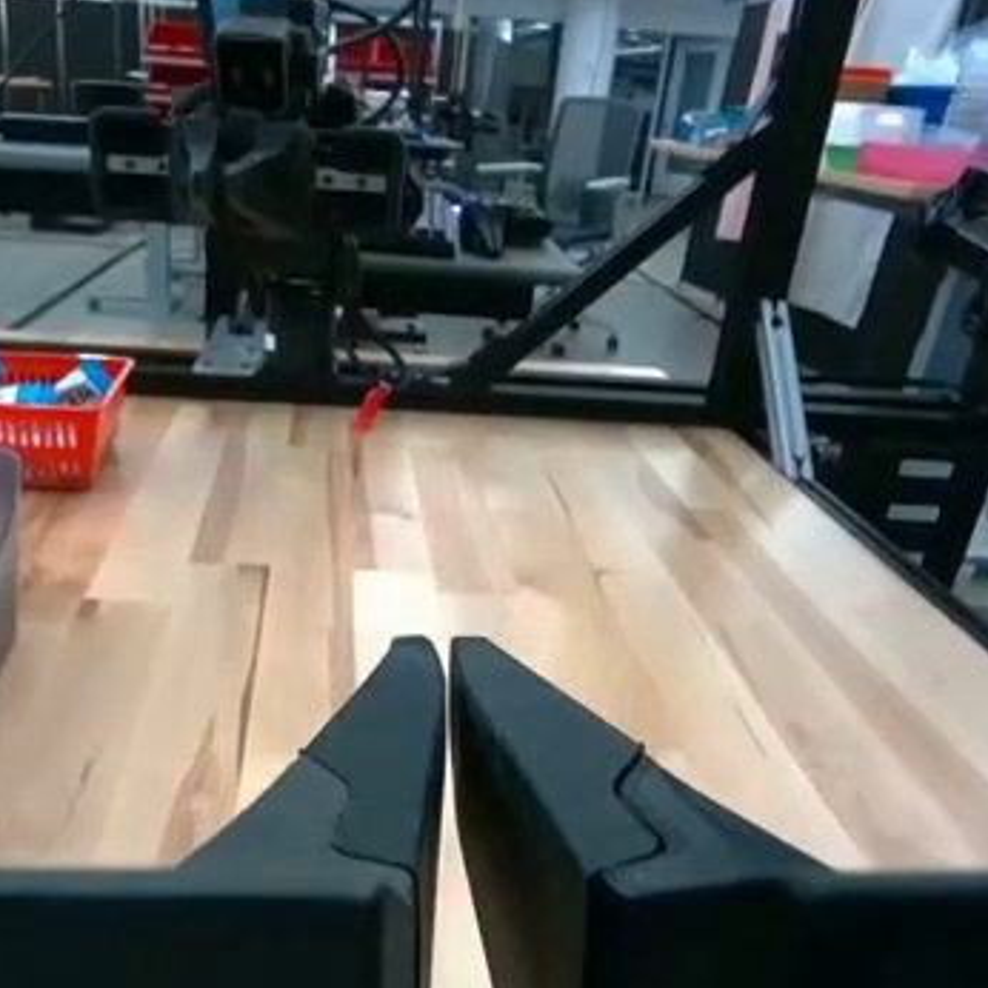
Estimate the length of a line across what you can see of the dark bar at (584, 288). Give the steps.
Real size ~ 28.5 cm
Edges: (465, 383), (771, 140)
Apparent size = sqrt((771 - 465)**2 + (383 - 140)**2) = 391 px
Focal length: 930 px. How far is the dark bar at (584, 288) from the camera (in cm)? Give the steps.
Distance from the camera = focal length * real size / apparent size = 930 * 28.5 / 391 = 67.8 cm
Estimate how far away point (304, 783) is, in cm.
6.9
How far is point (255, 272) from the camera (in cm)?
71.7
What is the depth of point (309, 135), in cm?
54.1
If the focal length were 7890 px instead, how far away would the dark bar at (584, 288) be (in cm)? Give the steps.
Distance from the camera = focal length * real size / apparent size = 7890 * 28.5 / 391 = 575.1 cm
